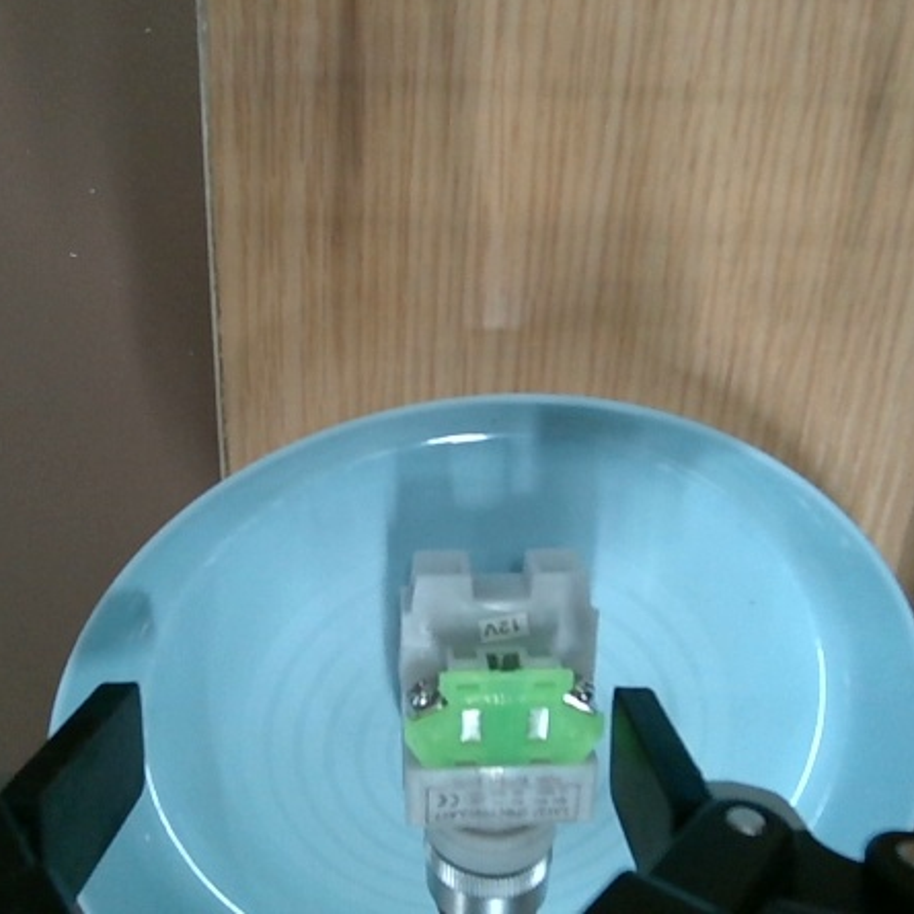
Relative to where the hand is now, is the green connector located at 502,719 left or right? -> Right.
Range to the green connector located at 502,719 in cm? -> Around 14.6 centimeters.
